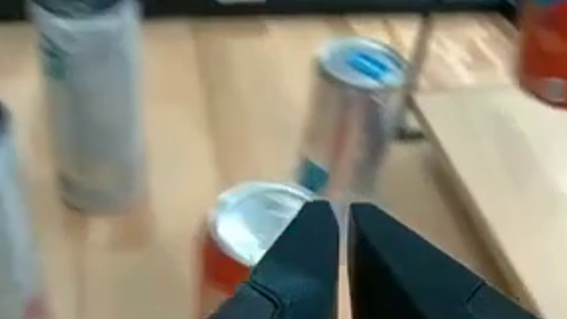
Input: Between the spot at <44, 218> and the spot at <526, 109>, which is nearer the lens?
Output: The spot at <44, 218>.
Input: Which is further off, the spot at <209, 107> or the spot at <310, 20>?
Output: The spot at <310, 20>.
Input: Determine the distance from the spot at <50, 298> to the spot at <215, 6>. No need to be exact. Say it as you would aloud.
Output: Thirty-five centimetres.
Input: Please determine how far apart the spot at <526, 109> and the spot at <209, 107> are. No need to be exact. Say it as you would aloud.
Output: Twenty-six centimetres.
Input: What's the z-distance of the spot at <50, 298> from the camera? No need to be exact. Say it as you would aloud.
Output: Thirty-nine centimetres.
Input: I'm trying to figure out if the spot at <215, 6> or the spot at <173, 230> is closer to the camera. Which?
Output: The spot at <173, 230>.
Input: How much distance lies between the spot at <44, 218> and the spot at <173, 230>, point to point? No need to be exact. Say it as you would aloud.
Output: Nine centimetres.
